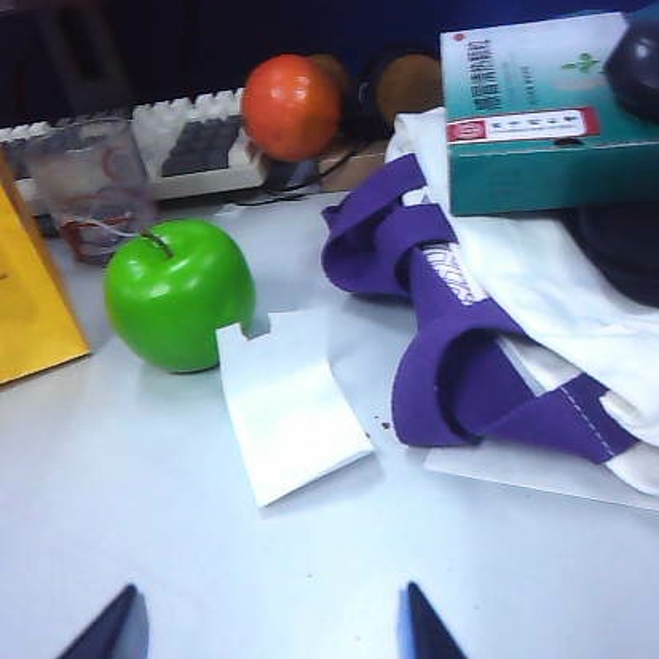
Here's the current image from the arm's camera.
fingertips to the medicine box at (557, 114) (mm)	316
